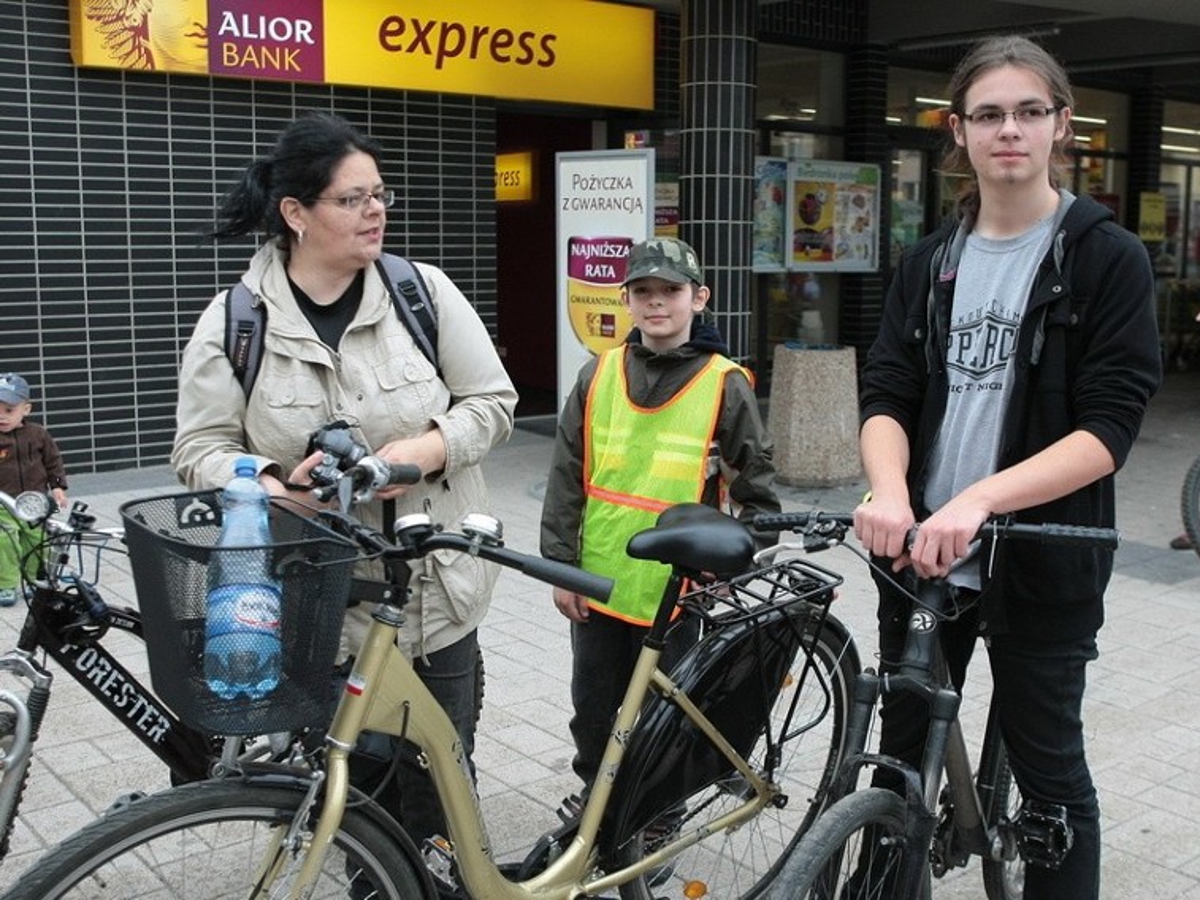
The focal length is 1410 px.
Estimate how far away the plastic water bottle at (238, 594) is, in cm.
215.4
